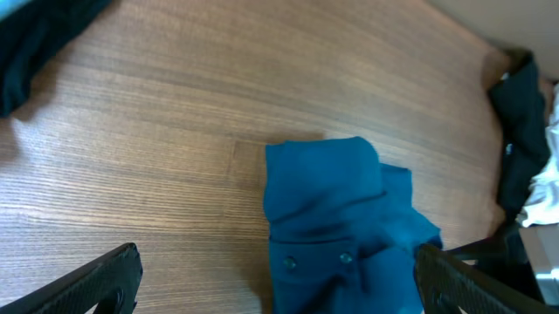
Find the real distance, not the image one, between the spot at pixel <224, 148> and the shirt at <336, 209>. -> 13.1 cm
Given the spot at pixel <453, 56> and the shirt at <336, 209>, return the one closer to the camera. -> the shirt at <336, 209>
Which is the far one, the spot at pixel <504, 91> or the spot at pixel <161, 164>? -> the spot at pixel <504, 91>
